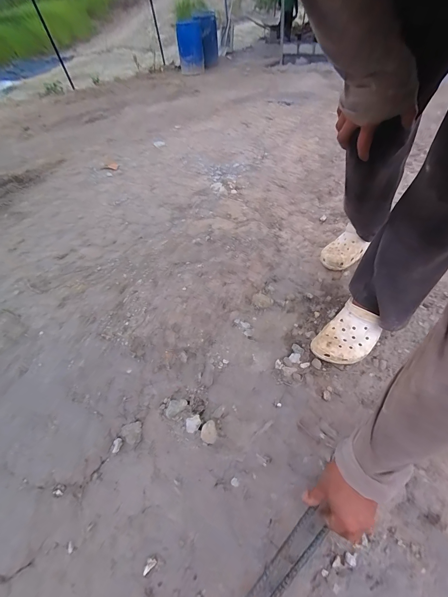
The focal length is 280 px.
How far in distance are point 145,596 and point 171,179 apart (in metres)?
1.333

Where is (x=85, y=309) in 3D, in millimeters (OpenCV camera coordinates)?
(-380, 31, 764)

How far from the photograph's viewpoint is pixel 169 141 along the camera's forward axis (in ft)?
5.115

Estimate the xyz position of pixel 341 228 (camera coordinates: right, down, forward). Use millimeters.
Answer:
(427, -256, 1011)

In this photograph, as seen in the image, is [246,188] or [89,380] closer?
[89,380]

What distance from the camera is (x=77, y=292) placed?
81.8 centimetres

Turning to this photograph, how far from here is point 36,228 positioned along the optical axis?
999 millimetres

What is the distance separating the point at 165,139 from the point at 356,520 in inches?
69.67

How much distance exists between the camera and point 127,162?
1382mm

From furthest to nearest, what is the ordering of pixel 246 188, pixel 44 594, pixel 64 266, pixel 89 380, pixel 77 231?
pixel 246 188
pixel 77 231
pixel 64 266
pixel 89 380
pixel 44 594

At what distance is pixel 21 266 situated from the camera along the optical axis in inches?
34.43

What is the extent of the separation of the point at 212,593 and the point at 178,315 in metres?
0.530

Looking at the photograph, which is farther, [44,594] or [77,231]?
[77,231]

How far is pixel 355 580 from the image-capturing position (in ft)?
1.371

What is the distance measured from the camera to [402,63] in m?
0.401

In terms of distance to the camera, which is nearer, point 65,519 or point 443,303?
point 65,519

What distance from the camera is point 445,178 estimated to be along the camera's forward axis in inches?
14.58

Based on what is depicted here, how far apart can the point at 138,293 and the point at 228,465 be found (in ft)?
1.673

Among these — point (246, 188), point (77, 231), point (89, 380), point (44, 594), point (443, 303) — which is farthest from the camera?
point (246, 188)

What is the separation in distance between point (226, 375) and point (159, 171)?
42.36 inches

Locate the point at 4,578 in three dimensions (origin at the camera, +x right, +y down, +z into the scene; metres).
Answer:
(-0.342, 0.437, 0.433)

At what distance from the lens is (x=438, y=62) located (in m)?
0.431

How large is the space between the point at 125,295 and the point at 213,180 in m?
0.730
